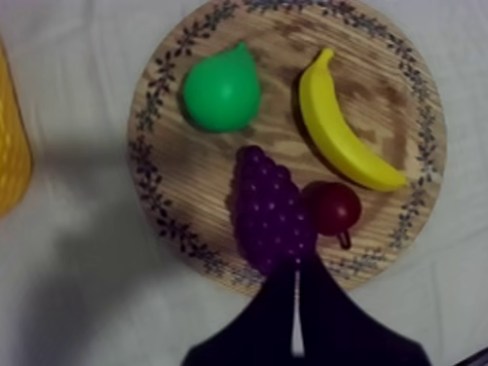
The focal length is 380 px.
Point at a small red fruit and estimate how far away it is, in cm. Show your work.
Pixel: (333, 208)
Opposite edges: (324, 235), (342, 184)
Apparent size = sqrt((342 - 324)^2 + (235 - 184)^2) = 54 px
True size: about 4.9 cm
Distance from the camera = focal length * true size / apparent size = 380 * 4.9 / 54 = 34.5 cm
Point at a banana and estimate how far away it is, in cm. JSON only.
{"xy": [343, 127], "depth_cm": 33.9}
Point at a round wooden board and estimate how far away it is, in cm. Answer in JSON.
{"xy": [282, 40], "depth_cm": 36.1}
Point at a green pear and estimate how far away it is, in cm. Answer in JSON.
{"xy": [220, 91], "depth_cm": 29.6}
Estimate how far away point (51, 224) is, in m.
0.329
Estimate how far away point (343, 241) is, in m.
0.368
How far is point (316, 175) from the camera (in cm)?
37.3
